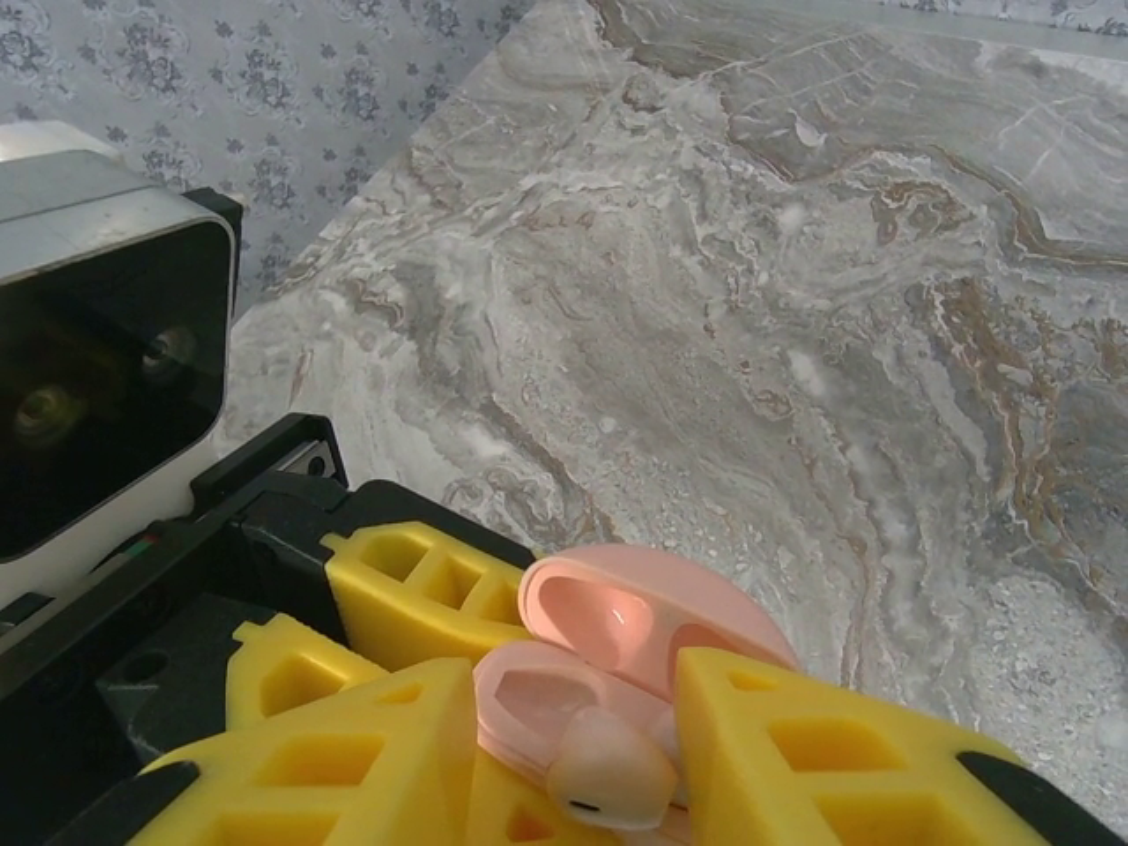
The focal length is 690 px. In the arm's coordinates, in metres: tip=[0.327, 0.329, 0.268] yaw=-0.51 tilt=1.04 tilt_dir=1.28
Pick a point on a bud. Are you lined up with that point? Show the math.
Bud: pixel (608, 776)
Where the gripper would land, going straight down: (603, 699)
Gap right in the image ≈ 0.001 m
Gap up in the image ≈ -0.011 m
Image right, in the arm's axes = (cos(yaw), sin(yaw)) = (cos(-0.51), sin(-0.51)) = (0.873, -0.488)
Image up, in the arm's axes = (-sin(yaw), cos(yaw)) = (0.488, 0.873)
Move = gap right * image right + gap up * image up = 0.001 * (0.873, -0.488) + (-0.011) * (0.488, 0.873) = (-0.004, -0.010) m
Target = tip + move = (0.327, 0.329) + (-0.004, -0.010) = (0.323, 0.319) m
Length of the move = sqrt((-0.004)^2 + (-0.010)^2) = 0.011 m
Lined up (within 0.02 m)? 0.011 < 0.02, so yes
